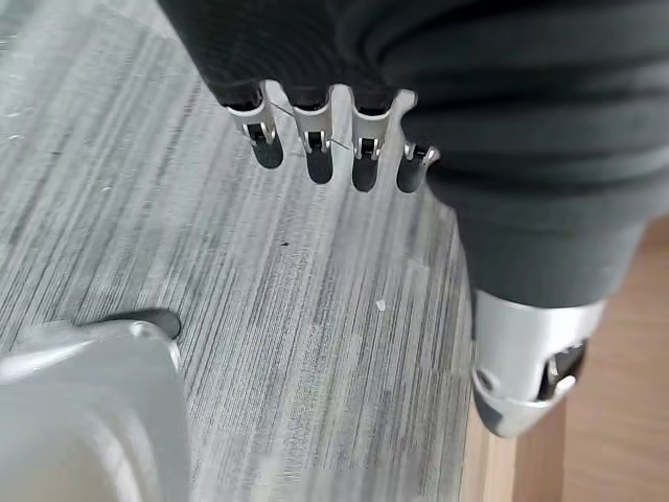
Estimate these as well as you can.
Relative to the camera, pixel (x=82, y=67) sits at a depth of 51.6 cm.
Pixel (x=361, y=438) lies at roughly 66.6 cm from the camera.
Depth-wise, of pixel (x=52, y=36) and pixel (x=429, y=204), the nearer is pixel (x=52, y=36).
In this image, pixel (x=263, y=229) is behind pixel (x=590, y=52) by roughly 58.5 cm.
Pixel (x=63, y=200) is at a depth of 48.3 cm.
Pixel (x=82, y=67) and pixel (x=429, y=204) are 74.3 cm apart.
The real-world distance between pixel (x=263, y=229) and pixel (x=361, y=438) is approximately 46.3 cm.
